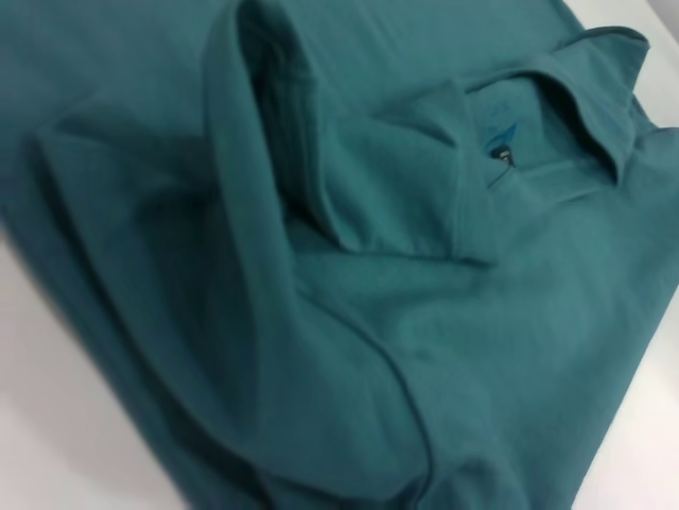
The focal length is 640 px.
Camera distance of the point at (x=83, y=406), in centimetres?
17.2

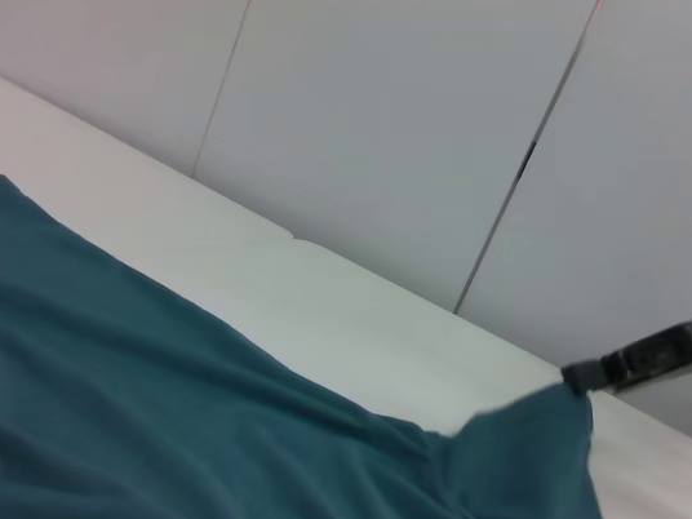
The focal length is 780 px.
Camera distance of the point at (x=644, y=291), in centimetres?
81.4

